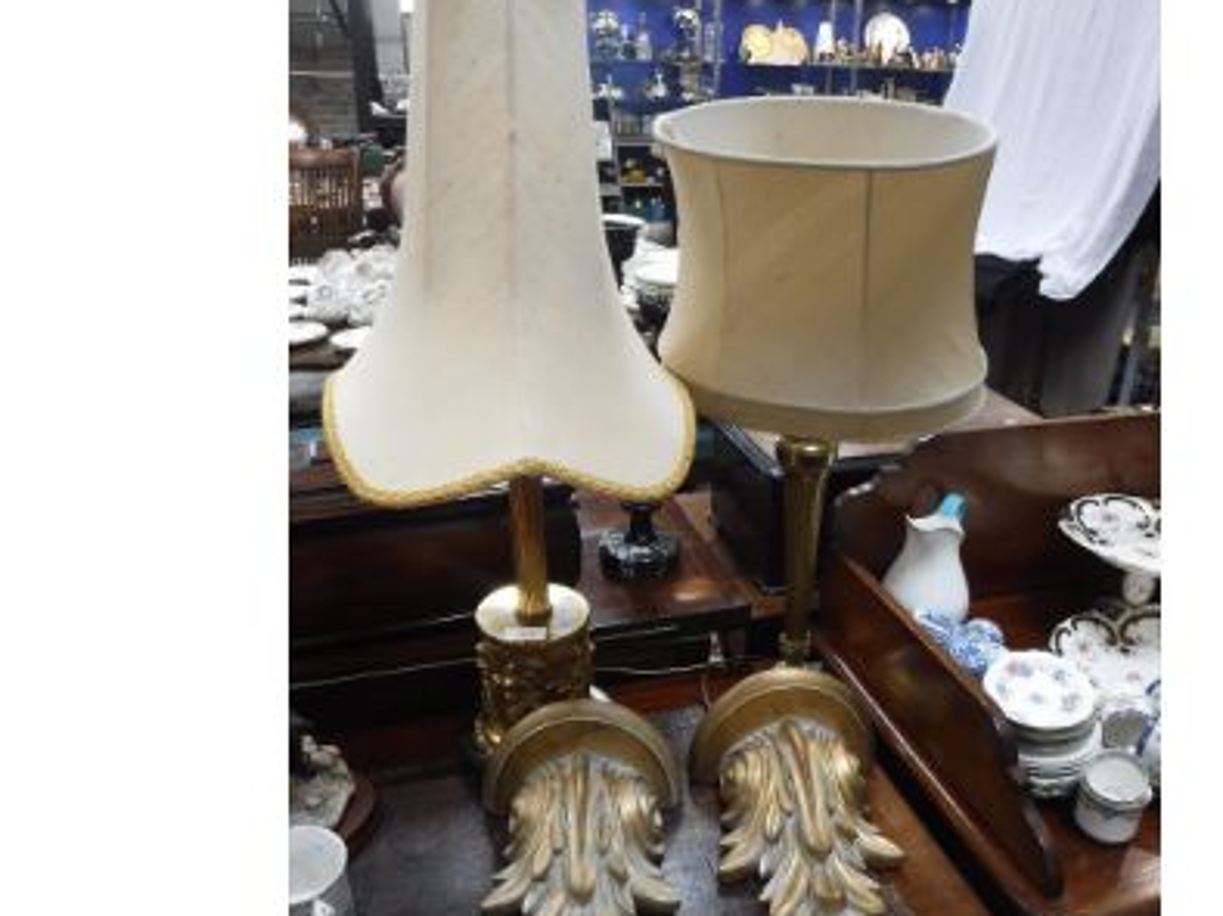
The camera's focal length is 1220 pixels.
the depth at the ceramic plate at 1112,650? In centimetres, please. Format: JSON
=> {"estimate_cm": 158.1}
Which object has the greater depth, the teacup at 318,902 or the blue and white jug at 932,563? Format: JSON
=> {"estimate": "blue and white jug"}
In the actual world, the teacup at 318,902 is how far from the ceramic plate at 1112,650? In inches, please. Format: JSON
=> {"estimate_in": 40.4}
